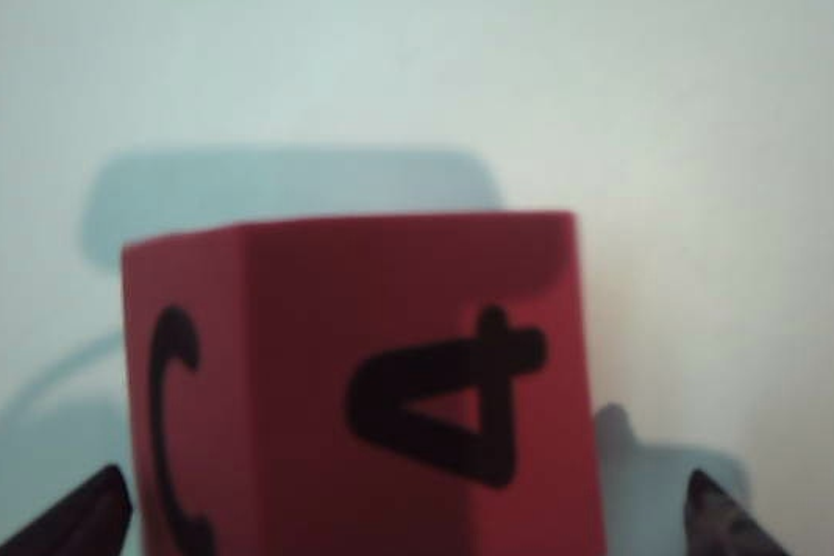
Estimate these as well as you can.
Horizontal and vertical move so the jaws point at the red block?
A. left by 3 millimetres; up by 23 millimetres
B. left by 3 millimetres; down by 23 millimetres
A. left by 3 millimetres; up by 23 millimetres

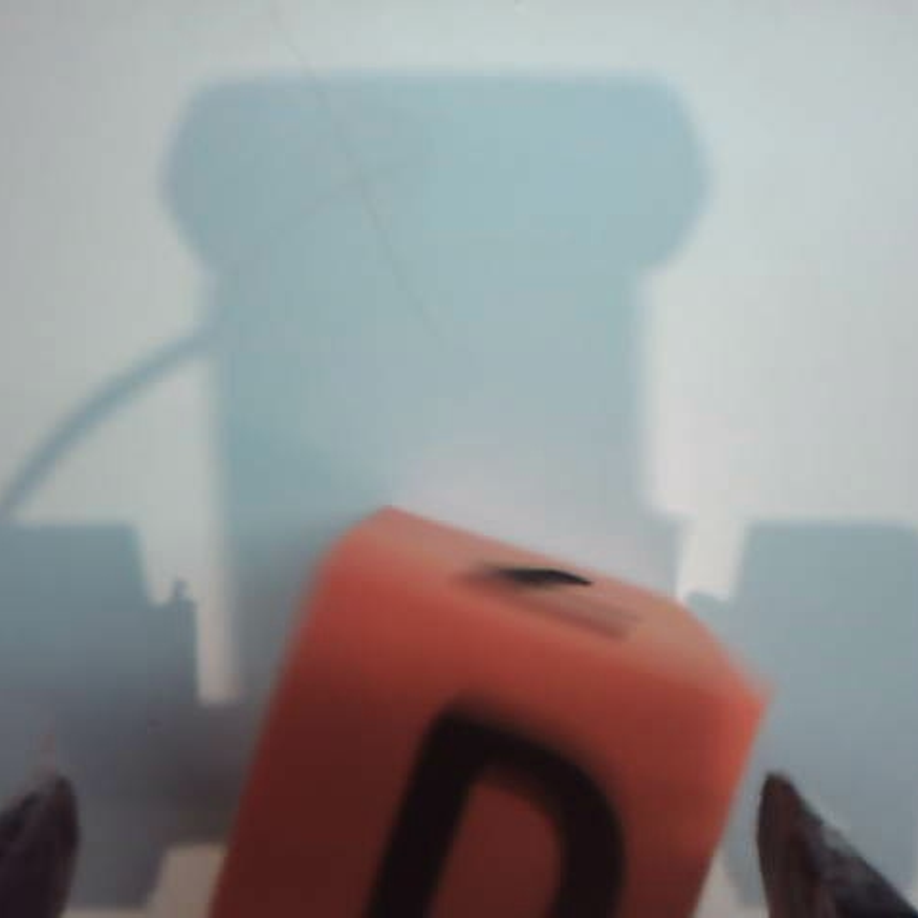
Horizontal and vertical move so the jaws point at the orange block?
right by 10 millimetres; up by 9 millimetres

